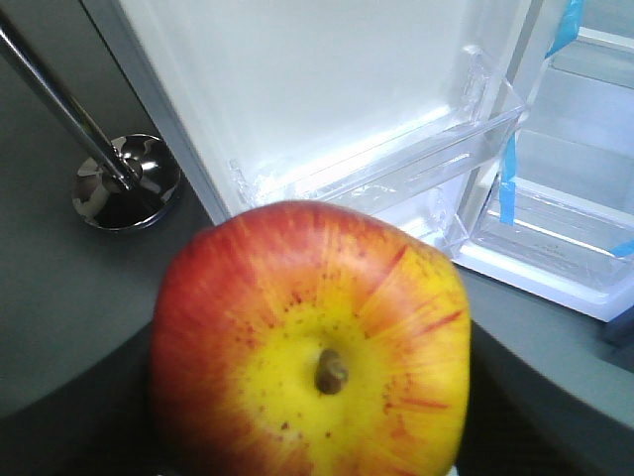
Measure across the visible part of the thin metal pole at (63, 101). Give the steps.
True size ≈ 5.3 cm
Edge pixels: (52, 111), (71, 95)
Size in the image = √((71 − 52)² + (111 − 95)²) = 25 px
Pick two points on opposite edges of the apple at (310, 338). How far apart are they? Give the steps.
True size ≈ 6.0 cm
Edge pixels: (152, 338), (469, 338)
Size in the image = 469 − 152 = 317 px
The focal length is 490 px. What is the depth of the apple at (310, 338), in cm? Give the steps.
Depth = focal length × true size / size in the image = 490 × 6.0 / 317 = 9.3 cm
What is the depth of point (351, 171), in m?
0.522
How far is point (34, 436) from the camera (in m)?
0.068
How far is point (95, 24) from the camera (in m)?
0.315
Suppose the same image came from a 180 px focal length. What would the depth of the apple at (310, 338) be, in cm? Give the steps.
Depth = focal length × true size / size in the image = 180 × 6.0 / 317 = 3.4 cm
